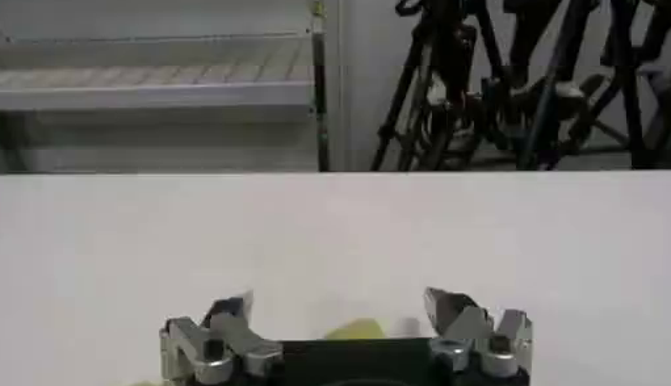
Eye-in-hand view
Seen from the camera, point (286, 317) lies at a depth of 0.236m.
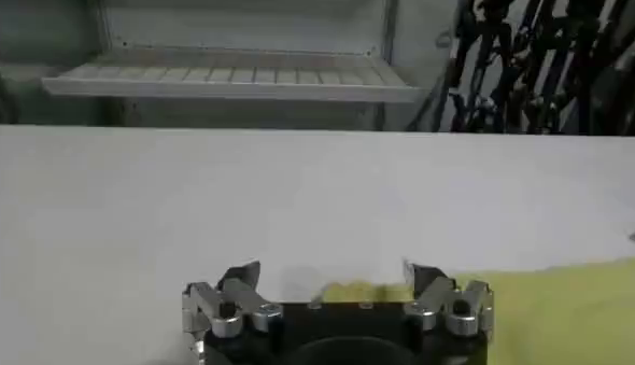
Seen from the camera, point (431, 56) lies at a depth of 0.848m.
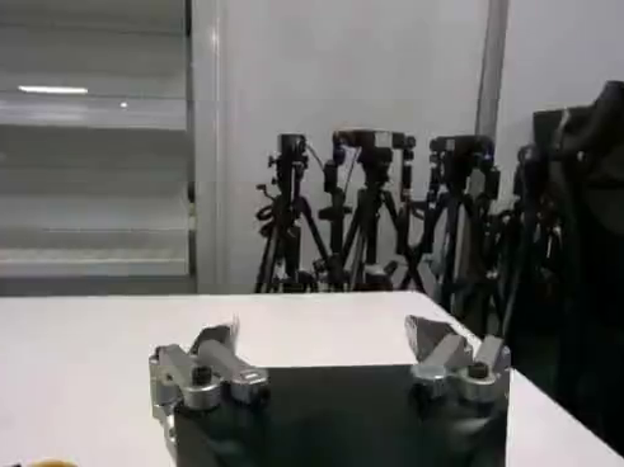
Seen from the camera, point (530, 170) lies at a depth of 1.312m.
